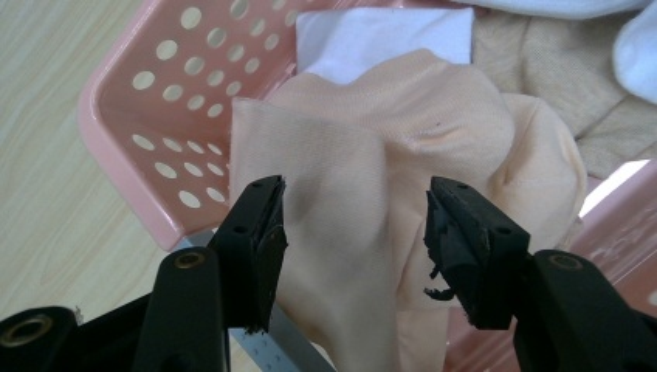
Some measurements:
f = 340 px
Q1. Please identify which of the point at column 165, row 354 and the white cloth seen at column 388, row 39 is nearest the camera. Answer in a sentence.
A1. Of the point at column 165, row 354 and the white cloth seen at column 388, row 39, nearest the camera position is the point at column 165, row 354.

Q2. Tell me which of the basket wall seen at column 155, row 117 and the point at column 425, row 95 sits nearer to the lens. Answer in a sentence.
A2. Out of the basket wall seen at column 155, row 117 and the point at column 425, row 95, closest to the camera is the point at column 425, row 95.

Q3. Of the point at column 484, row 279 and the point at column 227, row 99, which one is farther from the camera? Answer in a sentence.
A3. Of the point at column 227, row 99 and the point at column 484, row 279, the one farther from the camera is the point at column 227, row 99.

